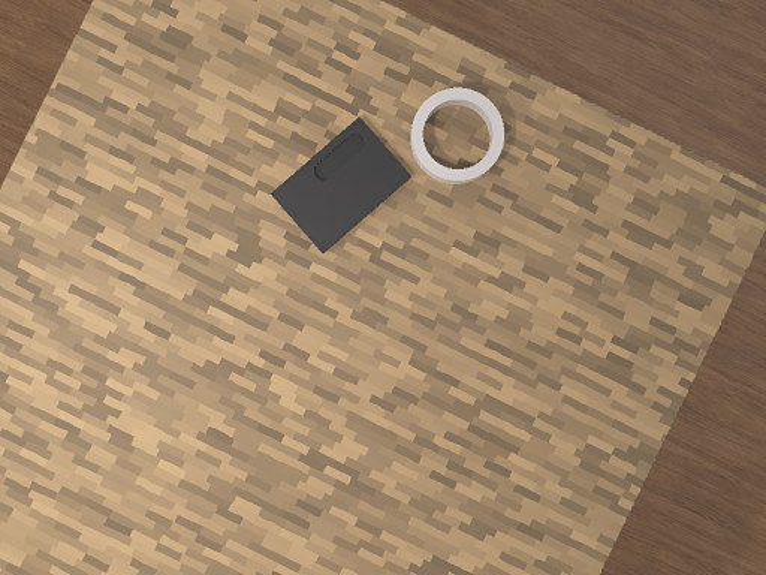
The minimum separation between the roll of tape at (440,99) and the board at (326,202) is 15 millimetres.
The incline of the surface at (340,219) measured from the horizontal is 0 degrees.
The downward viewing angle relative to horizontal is 89 degrees.
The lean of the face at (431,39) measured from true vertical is 90 degrees.
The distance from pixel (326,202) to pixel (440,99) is 166 millimetres.
